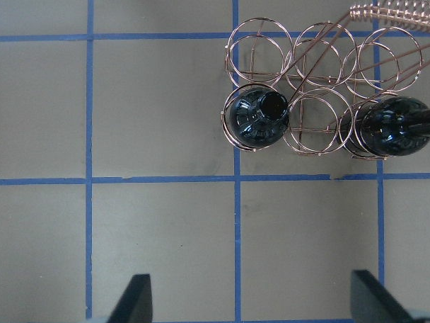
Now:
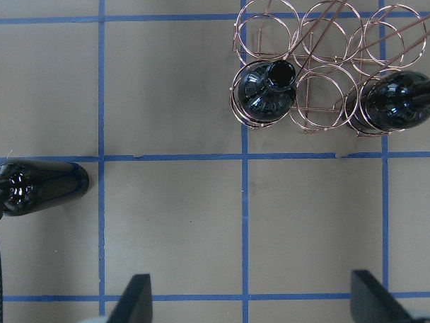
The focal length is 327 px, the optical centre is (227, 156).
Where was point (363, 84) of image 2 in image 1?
[358, 108]
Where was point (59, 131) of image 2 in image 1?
[45, 152]
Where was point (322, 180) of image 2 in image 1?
[316, 202]
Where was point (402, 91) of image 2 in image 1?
[399, 118]
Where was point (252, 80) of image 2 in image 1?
[244, 106]
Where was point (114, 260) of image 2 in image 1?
[102, 286]
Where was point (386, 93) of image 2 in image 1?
[382, 119]
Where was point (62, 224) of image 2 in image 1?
[48, 249]
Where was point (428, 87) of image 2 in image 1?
[425, 117]
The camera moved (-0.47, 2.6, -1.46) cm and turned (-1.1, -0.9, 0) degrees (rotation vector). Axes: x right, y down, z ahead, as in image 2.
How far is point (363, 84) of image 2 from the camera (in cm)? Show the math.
Same point in image 1: (358, 108)
Lens distortion: small
Without the rotation = (358, 108) rotated by (1.1, 0.9, 0) degrees = (364, 101)
Parallax in y = 101 - 84 = 17 px
Pixels from centre = 101 - 156 = -55 px
Depth = (focal length × move down - pixels from centre × move ahead) / parallax = (327 × 2.6 - (-55) × (-1.46)) / 17 = (850.2 - 80.3) / 17 = 769.9 / 17 = 45.3 cm
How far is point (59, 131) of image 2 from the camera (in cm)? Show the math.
Same point in image 1: (45, 152)
Lens distortion: small
Without the rotation = (45, 152) rotated by (1.1, 0.9, 0) degrees = (52, 146)
Parallax in y = 146 - 131 = 15 px
Pixels from centre = 146 - 156 = -10 px
Depth = (focal length × move down - pixels from centre × move ahead) / parallax = (327 × 2.6 - (-10) × (-1.46)) / 15 = (850.2 - 14.6) / 15 = 835.6 / 15 = 55.7 cm
